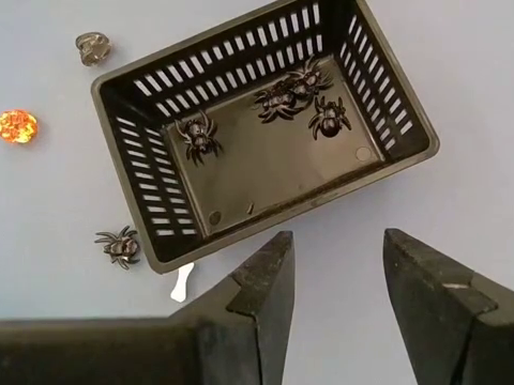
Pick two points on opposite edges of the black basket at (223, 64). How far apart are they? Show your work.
Physical size ~ 15.5 cm
Edge pixels: (120, 180), (395, 60)
Size in the image = sqrt((395 - 120)**2 + (180 - 60)**2) = 300 px
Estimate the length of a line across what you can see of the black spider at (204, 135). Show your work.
Physical size ~ 2.2 cm
Edge pixels: (185, 143), (216, 131)
Size in the image = sqrt((216 - 185)**2 + (143 - 131)**2) = 33 px
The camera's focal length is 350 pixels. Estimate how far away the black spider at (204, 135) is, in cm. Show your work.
Distance = focal length * physical size / size in the image = 350 * 2.2 / 33 = 23.3 cm
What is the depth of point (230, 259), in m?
0.22
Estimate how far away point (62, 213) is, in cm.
23.5
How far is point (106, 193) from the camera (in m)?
0.23
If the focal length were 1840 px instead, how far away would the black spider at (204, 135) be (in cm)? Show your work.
Distance = focal length * physical size / size in the image = 1840 * 2.2 / 33 = 122.7 cm
